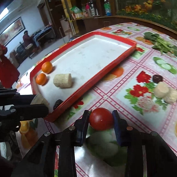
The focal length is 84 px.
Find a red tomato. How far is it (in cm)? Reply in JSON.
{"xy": [100, 120], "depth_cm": 9.7}
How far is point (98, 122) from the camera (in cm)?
9.7
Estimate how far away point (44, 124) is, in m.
0.133
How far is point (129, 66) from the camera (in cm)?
18.9
